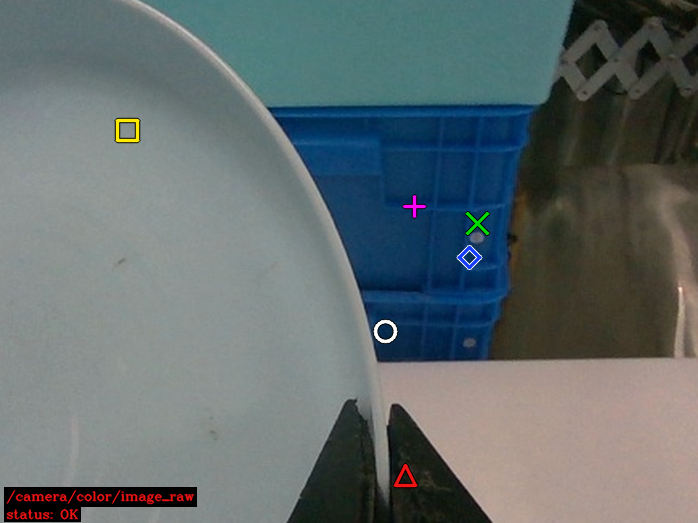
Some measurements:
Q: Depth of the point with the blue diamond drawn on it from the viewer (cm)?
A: 52.3
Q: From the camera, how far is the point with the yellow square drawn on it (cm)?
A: 12.4
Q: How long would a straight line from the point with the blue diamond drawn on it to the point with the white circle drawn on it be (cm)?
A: 9.9
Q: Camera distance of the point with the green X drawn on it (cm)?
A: 50.6
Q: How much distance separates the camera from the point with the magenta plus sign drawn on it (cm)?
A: 49.4
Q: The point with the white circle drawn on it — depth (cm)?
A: 56.1
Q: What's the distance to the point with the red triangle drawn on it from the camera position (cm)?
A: 8.0
